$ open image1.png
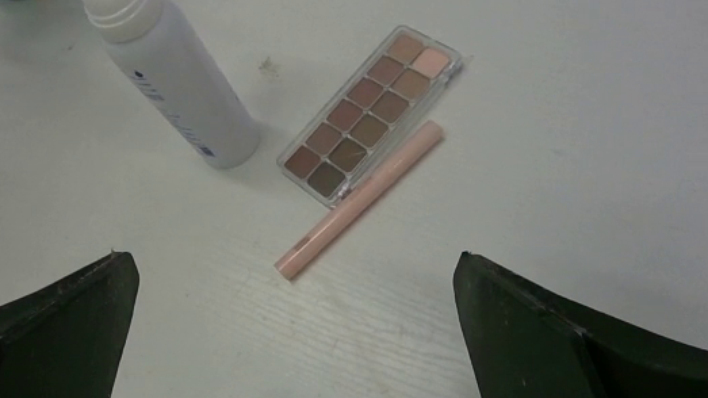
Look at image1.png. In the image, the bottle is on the left.
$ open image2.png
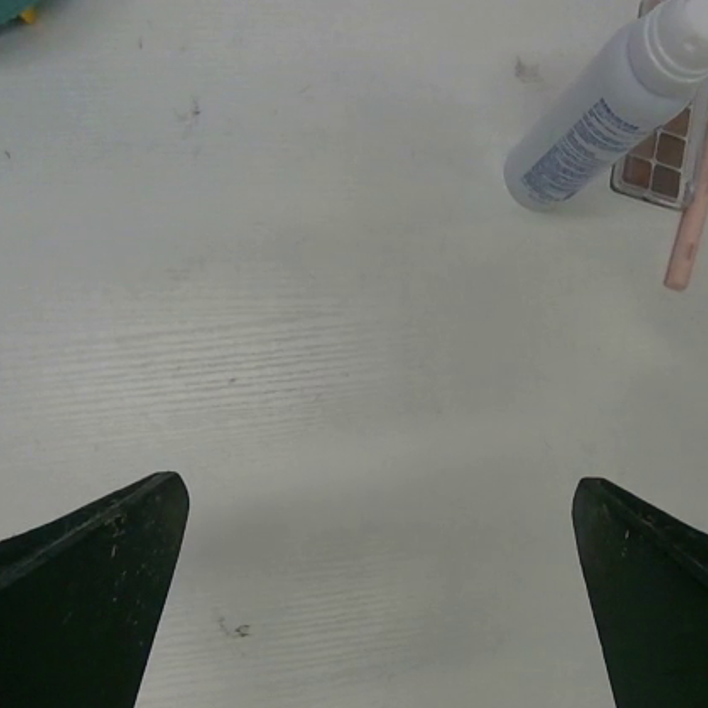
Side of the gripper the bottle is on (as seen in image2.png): right
